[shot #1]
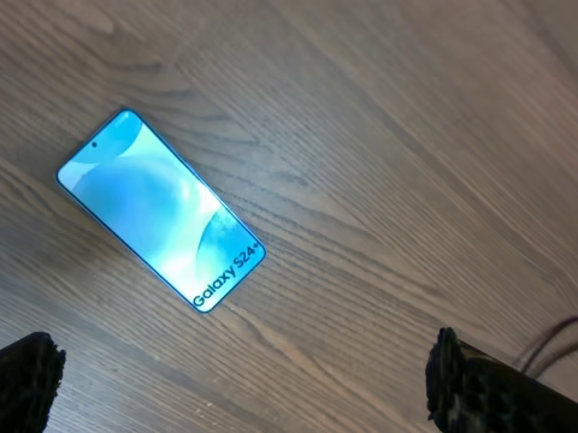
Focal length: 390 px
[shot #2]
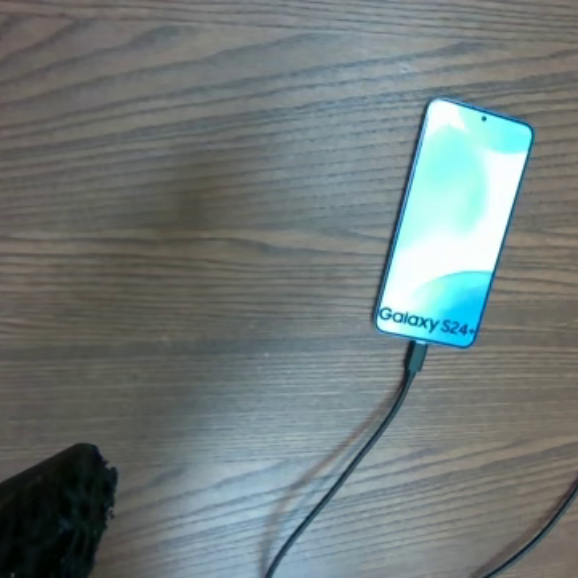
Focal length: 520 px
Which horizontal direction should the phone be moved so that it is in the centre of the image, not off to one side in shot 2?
Left
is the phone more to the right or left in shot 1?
Left
